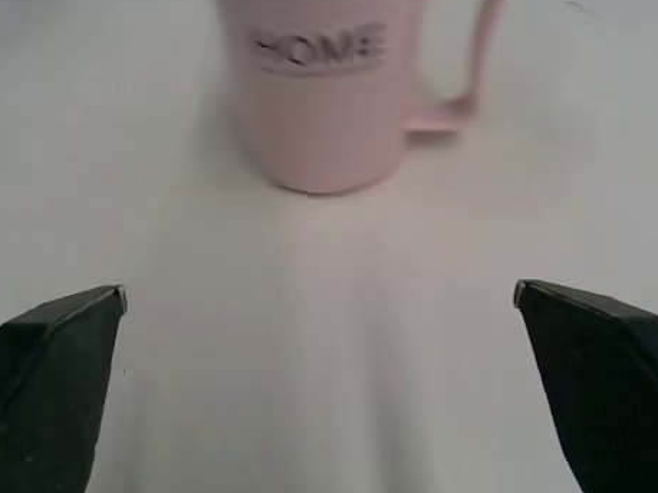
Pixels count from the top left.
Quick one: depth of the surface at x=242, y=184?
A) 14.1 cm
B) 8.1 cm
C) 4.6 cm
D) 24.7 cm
D
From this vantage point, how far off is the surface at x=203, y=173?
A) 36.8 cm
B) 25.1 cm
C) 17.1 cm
B
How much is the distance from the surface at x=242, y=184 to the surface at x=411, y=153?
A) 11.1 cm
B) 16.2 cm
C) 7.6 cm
C
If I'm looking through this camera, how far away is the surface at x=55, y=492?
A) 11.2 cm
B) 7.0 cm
B
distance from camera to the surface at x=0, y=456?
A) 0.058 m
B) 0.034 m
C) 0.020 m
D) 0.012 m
A
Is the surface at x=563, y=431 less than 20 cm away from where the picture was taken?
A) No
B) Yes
B
